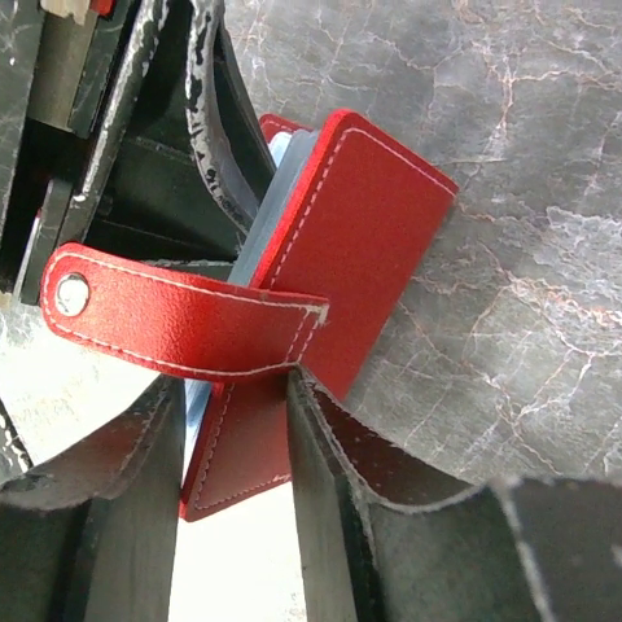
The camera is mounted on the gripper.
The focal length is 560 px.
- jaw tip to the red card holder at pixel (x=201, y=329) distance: 1.7 in.
